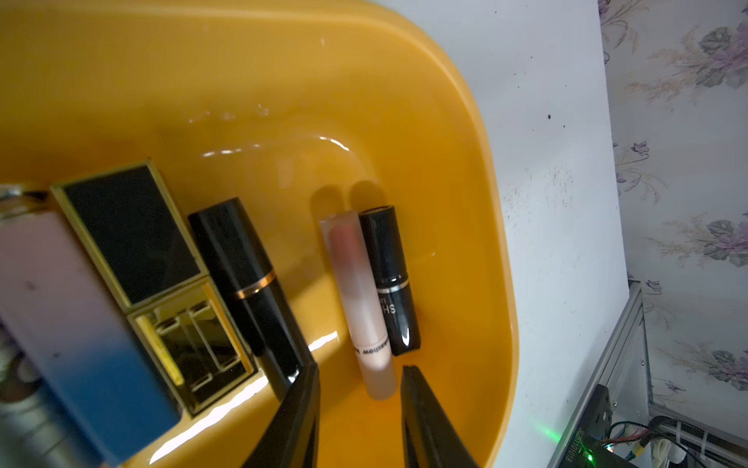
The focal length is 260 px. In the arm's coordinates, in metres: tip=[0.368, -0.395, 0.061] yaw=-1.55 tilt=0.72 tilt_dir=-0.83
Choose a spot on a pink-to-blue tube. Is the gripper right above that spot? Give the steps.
Pink-to-blue tube: at (60, 308)
Going straight down, the gripper lands at: (320, 336)
Error right in the image ≈ -0.083 m
Error up in the image ≈ 0.031 m
Image right, in the arm's axes = (cos(yaw), sin(yaw)) = (cos(-1.55), sin(-1.55)) = (0.021, -1.000)
Image up, in the arm's axes = (-sin(yaw), cos(yaw)) = (1.000, 0.021)
Move = error right × image right + error up × image up = -0.083 × (0.021, -1.000) + 0.031 × (1.000, 0.021) = (0.029, 0.084) m
Goal = tip + move = (0.368, -0.395) + (0.029, 0.084) = (0.397, -0.311) m
Distance to move = √(0.029² + 0.084²) = 0.089 m
Lined up (within 0.02 m)? 0.089 ≥ 0.02, so no
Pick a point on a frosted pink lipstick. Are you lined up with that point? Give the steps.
Frosted pink lipstick: at (359, 291)
Going straight down, the gripper lands at: (320, 336)
Error right in the image ≈ 0.013 m
Error up in the image ≈ 0.022 m
Image right, in the arm's axes = (cos(yaw), sin(yaw)) = (cos(-1.55), sin(-1.55)) = (0.021, -1.000)
Image up, in the arm's axes = (-sin(yaw), cos(yaw)) = (1.000, 0.021)
Move = error right × image right + error up × image up = 0.013 × (0.021, -1.000) + 0.022 × (1.000, 0.021) = (0.022, -0.013) m
Goal = tip + move = (0.368, -0.395) + (0.022, -0.013) = (0.390, -0.408) m
Distance to move = √(0.022² + (-0.013)²) = 0.026 m
Lined up (within 0.02 m)? 0.026 ≥ 0.02, so no
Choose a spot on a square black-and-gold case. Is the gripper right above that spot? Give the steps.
Square black-and-gold case: at (133, 231)
Going straight down, the gripper lands at: (320, 336)
Error right in the image ≈ -0.068 m
Error up in the image ≈ 0.050 m
Image right, in the arm's axes = (cos(yaw), sin(yaw)) = (cos(-1.55), sin(-1.55)) = (0.021, -1.000)
Image up, in the arm's axes = (-sin(yaw), cos(yaw)) = (1.000, 0.021)
Move = error right × image right + error up × image up = -0.068 × (0.021, -1.000) + 0.050 × (1.000, 0.021) = (0.049, 0.069) m
Goal = tip + move = (0.368, -0.395) + (0.049, 0.069) = (0.417, -0.326) m
Distance to move = √(0.049² + 0.069²) = 0.085 m
Lined up (within 0.02 m)? 0.085 ≥ 0.02, so no
